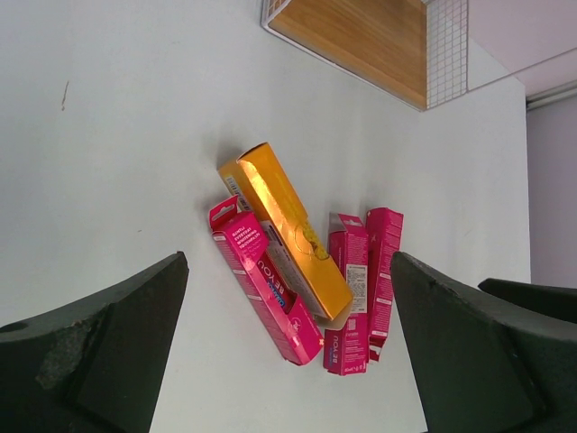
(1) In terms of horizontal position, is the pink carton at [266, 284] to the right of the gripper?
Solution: No.
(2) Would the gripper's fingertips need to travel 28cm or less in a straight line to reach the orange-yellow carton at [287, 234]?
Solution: Yes.
